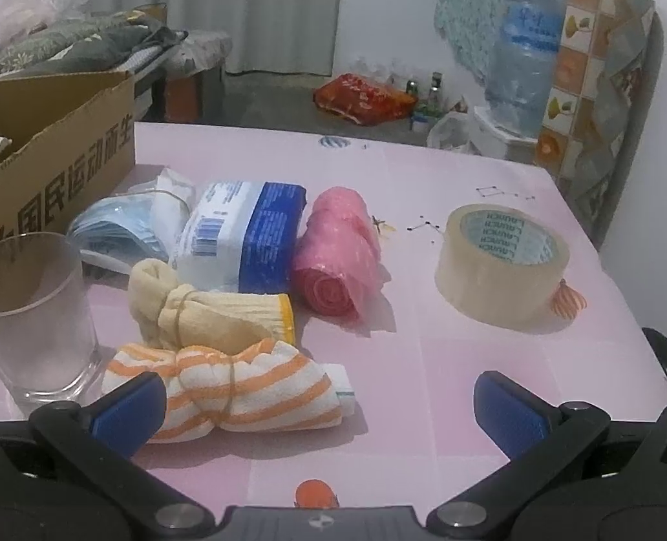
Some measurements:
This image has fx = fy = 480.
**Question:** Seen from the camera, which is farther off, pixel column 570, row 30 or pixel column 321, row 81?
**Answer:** Between pixel column 570, row 30 and pixel column 321, row 81, the greater distance from the camera belongs to pixel column 321, row 81.

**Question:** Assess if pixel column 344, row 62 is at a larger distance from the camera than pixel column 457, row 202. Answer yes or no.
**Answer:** Yes.

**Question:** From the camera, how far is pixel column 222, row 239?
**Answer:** Pixel column 222, row 239 lies at roughly 1.0 feet from the camera.

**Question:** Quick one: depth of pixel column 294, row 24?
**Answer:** Measured from the camera, pixel column 294, row 24 is 8.4 feet away.

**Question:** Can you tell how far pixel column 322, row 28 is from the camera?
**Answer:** Seen from the camera, pixel column 322, row 28 lies at a depth of 8.5 feet.

